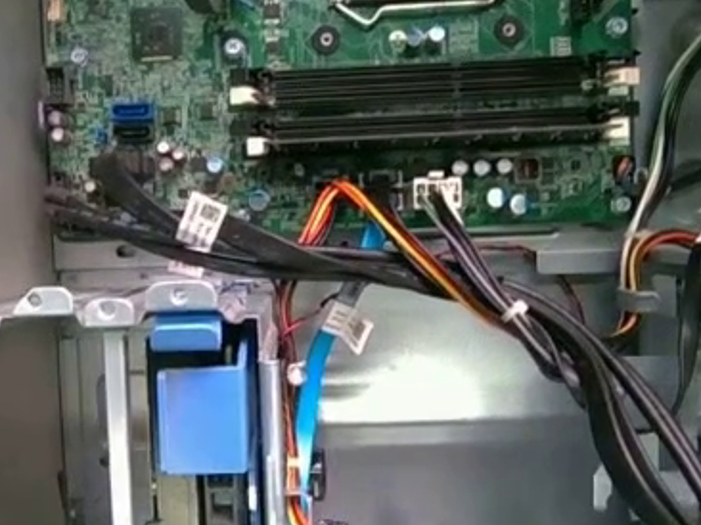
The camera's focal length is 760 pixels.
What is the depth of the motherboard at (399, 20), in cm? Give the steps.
True size: about 24.2 cm
Opposite edges: (45, 20), (631, 20)
Size in the image = 631 - 45 = 586 px
Distance from the camera = focal length * true size / size in the image = 760 * 24.2 / 586 = 31.4 cm
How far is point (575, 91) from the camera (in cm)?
30.3
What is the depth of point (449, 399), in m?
0.337
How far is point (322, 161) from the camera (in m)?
0.316
